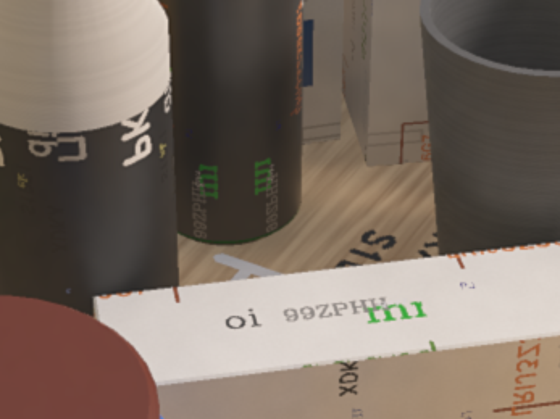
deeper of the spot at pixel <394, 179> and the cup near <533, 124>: spot at pixel <394, 179>
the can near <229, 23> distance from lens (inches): 21
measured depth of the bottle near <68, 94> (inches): 18
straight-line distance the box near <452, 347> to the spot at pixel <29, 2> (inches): 6
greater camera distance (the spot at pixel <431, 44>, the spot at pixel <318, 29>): spot at pixel <318, 29>
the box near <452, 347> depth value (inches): 19
